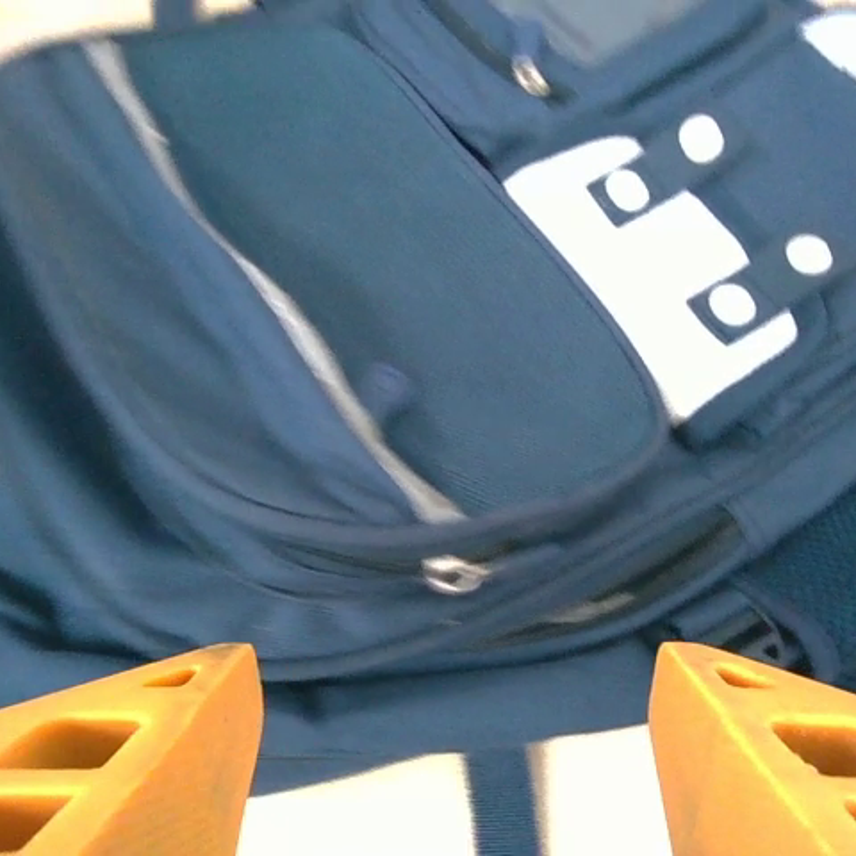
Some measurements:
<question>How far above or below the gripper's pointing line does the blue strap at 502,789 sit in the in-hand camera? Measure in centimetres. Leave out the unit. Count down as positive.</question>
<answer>+16</answer>
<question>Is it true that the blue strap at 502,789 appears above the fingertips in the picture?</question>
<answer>no</answer>
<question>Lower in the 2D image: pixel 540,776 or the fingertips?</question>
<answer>pixel 540,776</answer>
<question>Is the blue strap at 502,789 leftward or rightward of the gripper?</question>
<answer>right</answer>
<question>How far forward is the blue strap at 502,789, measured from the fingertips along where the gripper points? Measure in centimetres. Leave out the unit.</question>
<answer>10</answer>
